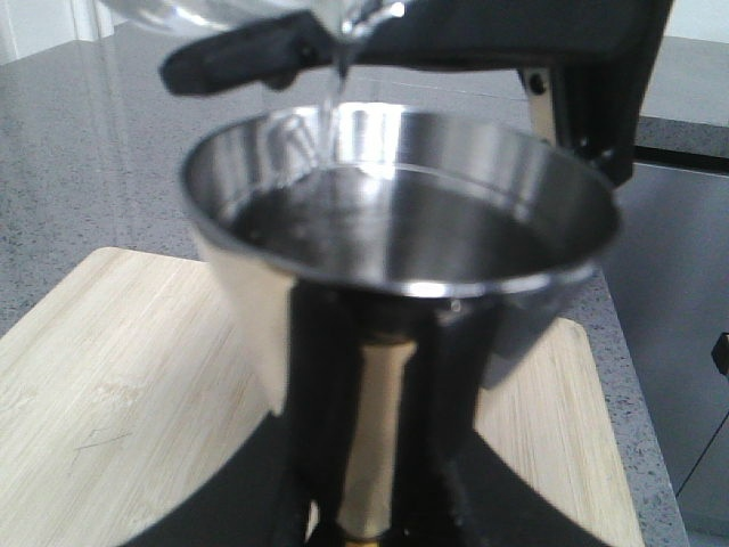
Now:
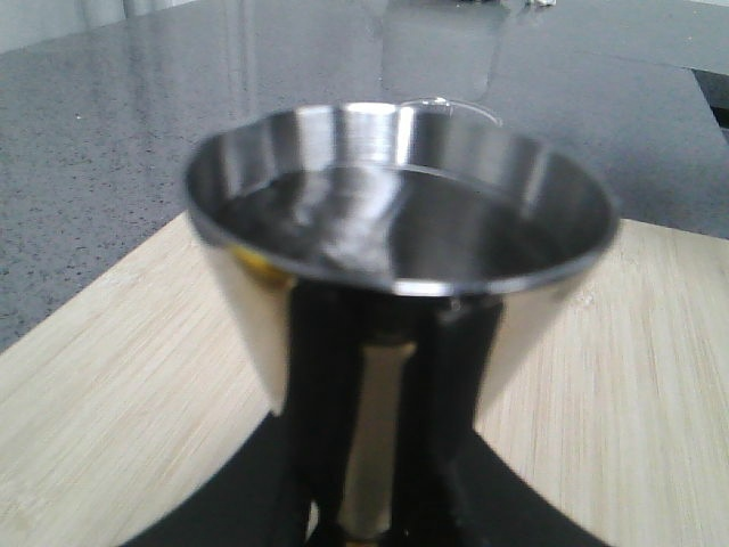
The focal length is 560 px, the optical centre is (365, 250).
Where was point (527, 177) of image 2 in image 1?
moved
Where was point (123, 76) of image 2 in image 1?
out of view
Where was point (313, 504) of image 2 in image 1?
on the gripper
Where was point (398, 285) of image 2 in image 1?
moved
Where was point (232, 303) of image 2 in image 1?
moved
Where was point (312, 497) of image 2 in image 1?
on the gripper
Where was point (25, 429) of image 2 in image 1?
out of view
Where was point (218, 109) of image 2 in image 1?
[53, 196]
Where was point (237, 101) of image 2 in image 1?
[77, 183]
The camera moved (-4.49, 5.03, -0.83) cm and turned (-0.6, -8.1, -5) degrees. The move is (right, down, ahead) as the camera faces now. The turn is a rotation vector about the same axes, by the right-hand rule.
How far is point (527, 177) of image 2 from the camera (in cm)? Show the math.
In image 1: it moved, so can't triangulate
Depth by eye ≈ 8.5 cm
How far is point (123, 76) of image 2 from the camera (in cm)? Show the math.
In image 1: out of view, so can't triangulate
Depth by eye ≈ 48.5 cm
